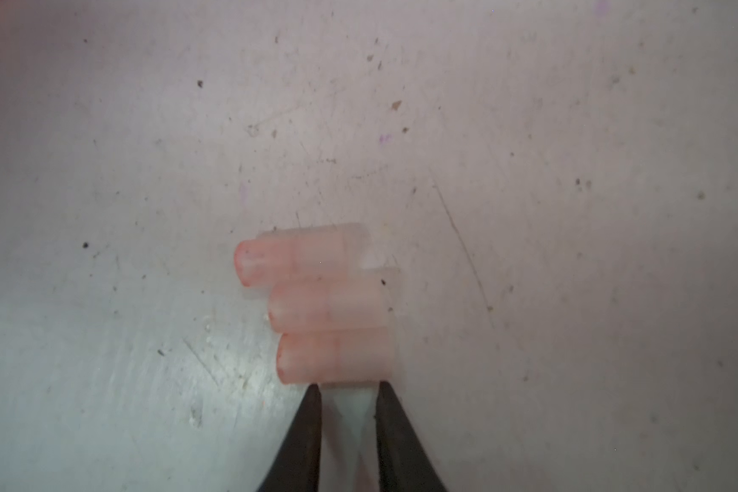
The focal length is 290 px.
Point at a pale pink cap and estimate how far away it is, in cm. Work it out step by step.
Position in the image: (336, 356)
Opposite edges: (276, 359), (393, 353)
Span in pixels = √((393 − 276)² + (359 − 353)²) = 117 px
Real span ≈ 4.0 cm
Distance from the camera = focal length × real span ÷ span in pixels = 290 × 4.0 ÷ 117 = 9.9 cm
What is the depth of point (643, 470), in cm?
8.8
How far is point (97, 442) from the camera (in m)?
0.105
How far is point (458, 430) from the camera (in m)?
0.094
